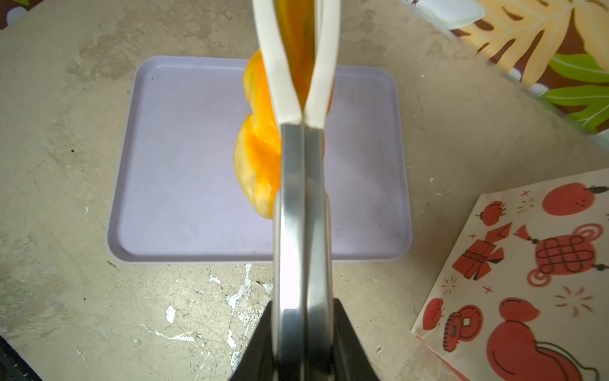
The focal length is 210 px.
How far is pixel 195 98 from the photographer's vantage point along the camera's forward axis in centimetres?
30.7

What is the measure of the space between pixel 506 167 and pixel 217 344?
0.466 metres

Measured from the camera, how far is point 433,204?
306mm

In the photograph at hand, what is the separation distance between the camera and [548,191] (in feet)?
0.717

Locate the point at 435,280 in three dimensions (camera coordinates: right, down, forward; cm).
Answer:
(17.7, 11.2, 28.5)

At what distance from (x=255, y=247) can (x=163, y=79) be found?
0.264 m

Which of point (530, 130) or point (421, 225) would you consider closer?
point (421, 225)

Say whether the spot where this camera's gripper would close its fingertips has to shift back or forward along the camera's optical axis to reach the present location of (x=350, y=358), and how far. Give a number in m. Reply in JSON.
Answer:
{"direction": "back", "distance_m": 0.039}

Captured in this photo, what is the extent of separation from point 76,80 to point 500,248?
0.576 m

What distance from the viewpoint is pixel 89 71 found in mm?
307

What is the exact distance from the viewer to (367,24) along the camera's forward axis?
363 mm

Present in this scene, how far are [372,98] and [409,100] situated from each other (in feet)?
0.203

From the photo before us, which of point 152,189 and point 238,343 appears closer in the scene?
point 238,343

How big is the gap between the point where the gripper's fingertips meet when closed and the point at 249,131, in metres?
0.082

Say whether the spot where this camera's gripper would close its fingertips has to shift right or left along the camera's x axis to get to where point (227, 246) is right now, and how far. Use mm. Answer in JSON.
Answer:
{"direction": "left", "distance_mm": 96}

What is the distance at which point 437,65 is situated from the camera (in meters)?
0.357

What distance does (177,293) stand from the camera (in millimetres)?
259

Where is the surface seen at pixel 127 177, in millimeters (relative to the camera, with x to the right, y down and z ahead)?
(-229, -16, 278)

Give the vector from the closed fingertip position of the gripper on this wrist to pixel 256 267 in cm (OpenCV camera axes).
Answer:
(-5.9, 4.1, 17.6)

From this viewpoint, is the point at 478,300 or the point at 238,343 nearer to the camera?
the point at 478,300

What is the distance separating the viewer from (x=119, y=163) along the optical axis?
0.271 m

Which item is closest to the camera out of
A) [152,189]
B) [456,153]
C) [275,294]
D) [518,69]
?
[275,294]

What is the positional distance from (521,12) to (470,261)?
1.201ft

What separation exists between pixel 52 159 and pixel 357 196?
40.9 cm

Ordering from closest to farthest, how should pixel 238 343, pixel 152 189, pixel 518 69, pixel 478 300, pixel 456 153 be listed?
pixel 478 300, pixel 238 343, pixel 152 189, pixel 456 153, pixel 518 69

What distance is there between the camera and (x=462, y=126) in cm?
33.7

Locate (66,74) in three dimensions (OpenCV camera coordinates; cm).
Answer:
(-33.8, -15.4, 30.4)
